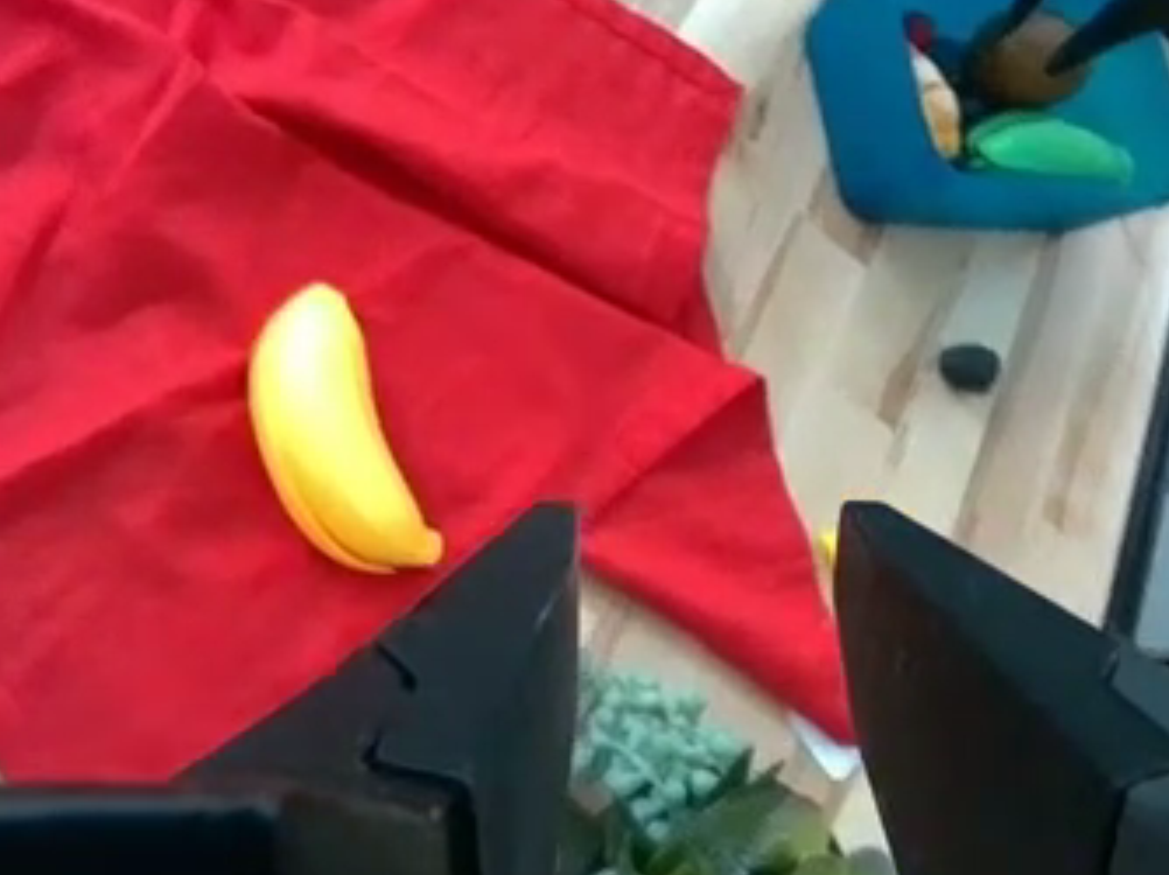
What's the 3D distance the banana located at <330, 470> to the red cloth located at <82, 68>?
15.5 centimetres
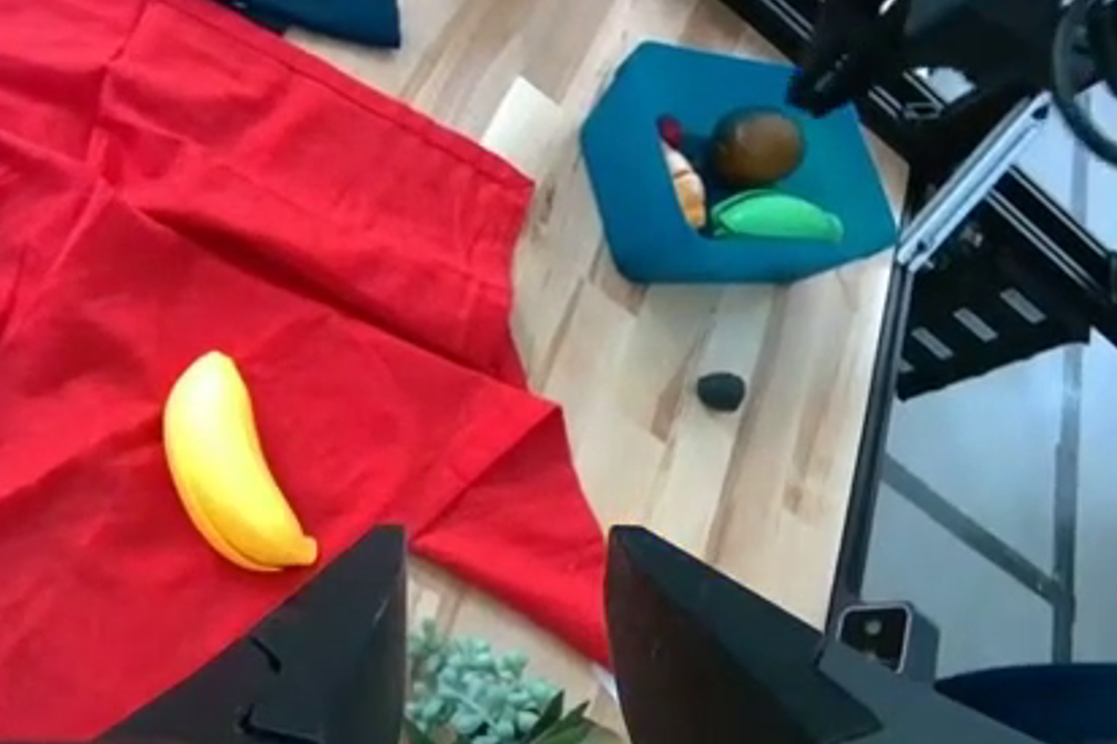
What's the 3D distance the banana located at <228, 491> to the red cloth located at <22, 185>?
15.7 centimetres
